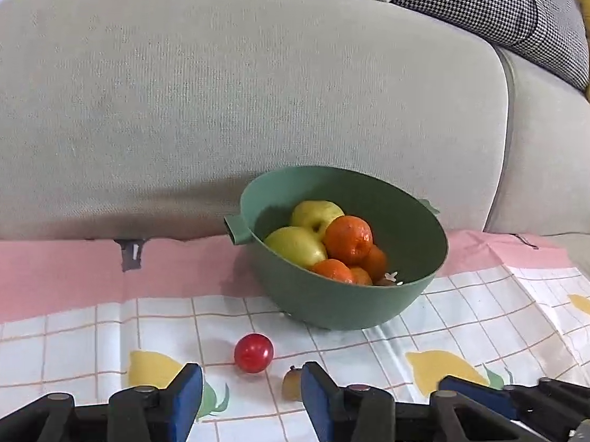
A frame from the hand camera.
Which of the beige backrest @ x=170, y=109 and the small red fruit @ x=253, y=353 is at the front, depth-wise?
=> small red fruit
Not the length, the width: how wide is the small red fruit @ x=253, y=353, in cm?
=> 3.1
Need depth of the green bowl @ x=361, y=303 from the camera. Measure in cm.
=> 29.2
Depth to the cloth @ x=80, y=326, please. Measure in cm.
=> 31.5
